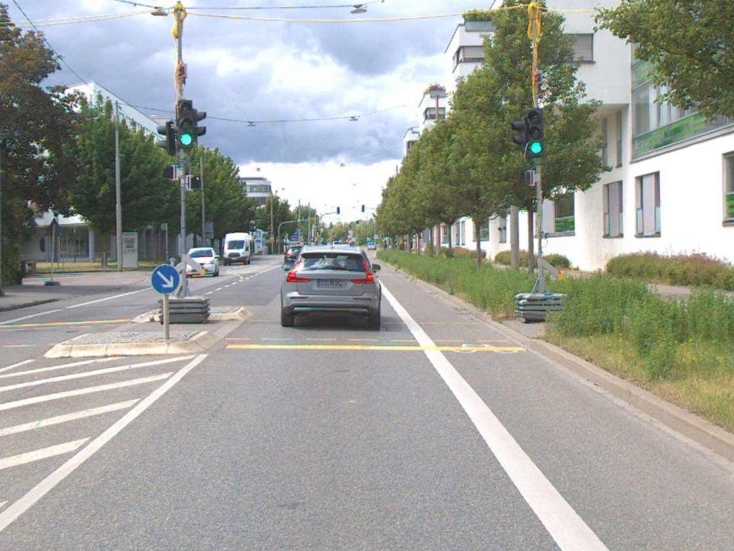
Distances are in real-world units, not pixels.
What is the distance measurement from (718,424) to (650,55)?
427cm

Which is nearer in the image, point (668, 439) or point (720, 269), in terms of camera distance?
point (668, 439)

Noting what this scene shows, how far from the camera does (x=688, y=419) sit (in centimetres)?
906

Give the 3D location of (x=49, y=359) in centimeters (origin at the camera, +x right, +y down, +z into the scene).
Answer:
(-442, 112, 1490)

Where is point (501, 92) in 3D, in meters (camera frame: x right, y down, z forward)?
(3.42, -4.41, 26.95)

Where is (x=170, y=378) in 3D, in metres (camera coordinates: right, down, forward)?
(-2.28, 1.13, 12.39)

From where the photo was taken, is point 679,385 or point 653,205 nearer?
point 679,385

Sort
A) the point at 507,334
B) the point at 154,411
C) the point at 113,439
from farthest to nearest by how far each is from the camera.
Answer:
the point at 507,334
the point at 154,411
the point at 113,439

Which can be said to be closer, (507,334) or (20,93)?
(507,334)

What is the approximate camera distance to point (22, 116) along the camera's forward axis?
40355 mm

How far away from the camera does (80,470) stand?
7473mm

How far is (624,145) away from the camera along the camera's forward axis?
4481 cm

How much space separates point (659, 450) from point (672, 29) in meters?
4.30

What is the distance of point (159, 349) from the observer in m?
15.0

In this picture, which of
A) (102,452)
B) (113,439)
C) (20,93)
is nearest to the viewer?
(102,452)

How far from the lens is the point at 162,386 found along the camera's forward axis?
1170 centimetres

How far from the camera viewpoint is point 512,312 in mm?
21705

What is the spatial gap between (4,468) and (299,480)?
82.9 inches

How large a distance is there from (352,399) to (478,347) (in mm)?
5771

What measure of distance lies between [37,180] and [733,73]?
34.5 m

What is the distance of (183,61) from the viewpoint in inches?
821

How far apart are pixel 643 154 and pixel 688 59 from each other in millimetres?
32131

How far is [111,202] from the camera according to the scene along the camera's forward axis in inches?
2731
